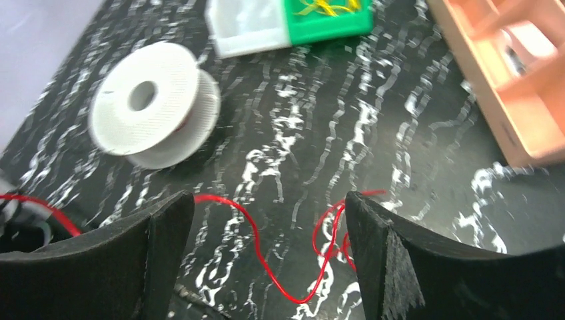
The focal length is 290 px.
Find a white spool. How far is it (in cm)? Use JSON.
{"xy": [154, 115], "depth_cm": 42.1}
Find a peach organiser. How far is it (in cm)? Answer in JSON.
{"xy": [503, 33], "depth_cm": 32.9}
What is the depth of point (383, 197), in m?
0.35
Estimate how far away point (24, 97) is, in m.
0.66
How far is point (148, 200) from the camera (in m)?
0.46
